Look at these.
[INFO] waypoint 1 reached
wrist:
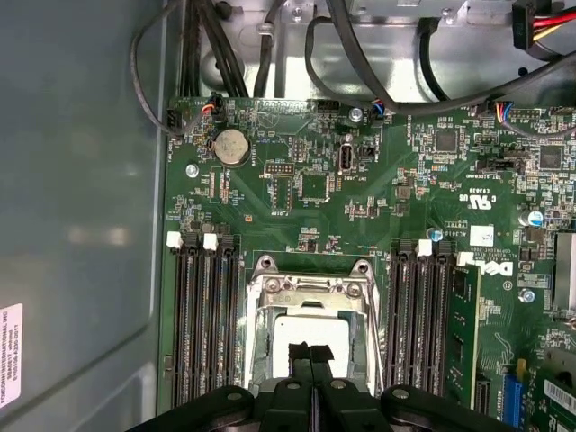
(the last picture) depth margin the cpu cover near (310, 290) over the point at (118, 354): 3.0 centimeters.
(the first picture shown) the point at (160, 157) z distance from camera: 20.7 centimeters.
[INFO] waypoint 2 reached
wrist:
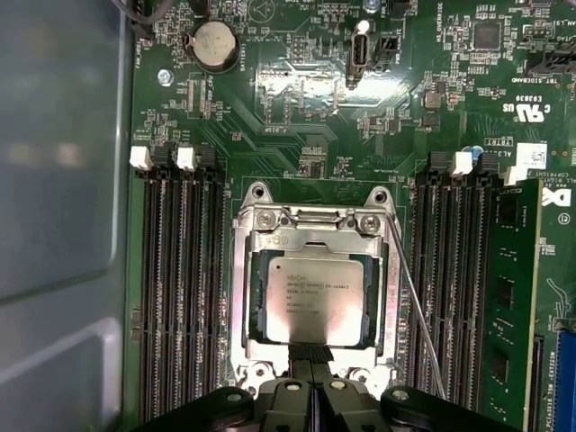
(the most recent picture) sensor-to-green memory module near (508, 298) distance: 14.0 centimeters.
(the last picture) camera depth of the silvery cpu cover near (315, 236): 15.8 centimeters.
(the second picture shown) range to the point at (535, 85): 15.7 centimeters.
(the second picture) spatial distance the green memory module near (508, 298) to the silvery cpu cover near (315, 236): 8.1 centimeters.
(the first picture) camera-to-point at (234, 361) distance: 20.9 centimeters.
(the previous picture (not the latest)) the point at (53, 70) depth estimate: 12.0 centimeters.
